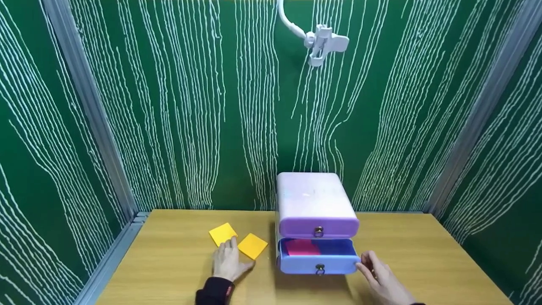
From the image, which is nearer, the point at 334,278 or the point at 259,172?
the point at 334,278

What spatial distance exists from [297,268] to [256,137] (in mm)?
397

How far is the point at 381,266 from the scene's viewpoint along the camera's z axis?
0.514 m

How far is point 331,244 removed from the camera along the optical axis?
623mm

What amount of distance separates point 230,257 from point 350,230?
33.0 cm

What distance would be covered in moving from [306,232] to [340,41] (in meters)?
0.441

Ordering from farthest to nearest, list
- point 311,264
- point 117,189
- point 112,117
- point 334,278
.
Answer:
point 117,189 > point 112,117 > point 334,278 > point 311,264

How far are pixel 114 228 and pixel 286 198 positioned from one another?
2.247ft

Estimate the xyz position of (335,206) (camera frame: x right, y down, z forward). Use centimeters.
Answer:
(19.4, 13.6, 58.2)

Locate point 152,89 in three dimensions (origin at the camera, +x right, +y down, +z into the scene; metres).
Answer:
(-0.318, -0.192, 0.659)

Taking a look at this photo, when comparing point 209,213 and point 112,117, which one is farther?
point 209,213

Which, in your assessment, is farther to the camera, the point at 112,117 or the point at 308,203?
the point at 112,117

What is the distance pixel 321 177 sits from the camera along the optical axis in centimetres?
67.8

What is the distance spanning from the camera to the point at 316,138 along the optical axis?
2.429ft

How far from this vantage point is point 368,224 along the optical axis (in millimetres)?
860

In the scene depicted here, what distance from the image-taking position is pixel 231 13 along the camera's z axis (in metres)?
0.554

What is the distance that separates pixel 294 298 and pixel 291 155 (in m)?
0.420

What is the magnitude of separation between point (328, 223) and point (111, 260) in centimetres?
69.1

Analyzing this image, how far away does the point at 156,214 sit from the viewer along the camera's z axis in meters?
0.865

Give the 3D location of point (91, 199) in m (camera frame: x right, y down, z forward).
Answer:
(-0.529, 0.141, 0.697)

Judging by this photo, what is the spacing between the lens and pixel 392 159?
31.50 inches

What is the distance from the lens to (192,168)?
0.803m

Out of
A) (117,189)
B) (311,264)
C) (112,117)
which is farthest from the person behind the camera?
(117,189)
